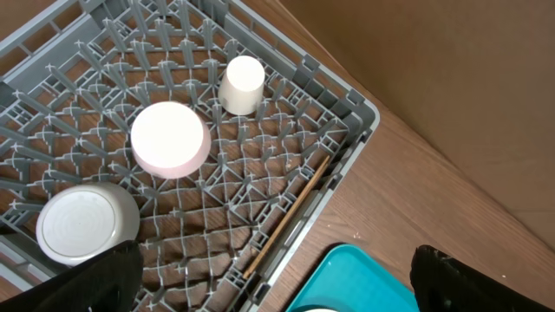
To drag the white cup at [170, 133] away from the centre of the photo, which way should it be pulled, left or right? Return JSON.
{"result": "left"}

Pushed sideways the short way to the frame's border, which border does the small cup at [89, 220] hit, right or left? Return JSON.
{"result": "left"}

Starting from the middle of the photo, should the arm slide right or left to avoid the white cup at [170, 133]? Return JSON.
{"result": "right"}

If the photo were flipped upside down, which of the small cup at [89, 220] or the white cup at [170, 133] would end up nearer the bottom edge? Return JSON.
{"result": "the white cup"}

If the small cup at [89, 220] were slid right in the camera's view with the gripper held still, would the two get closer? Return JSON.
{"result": "yes"}

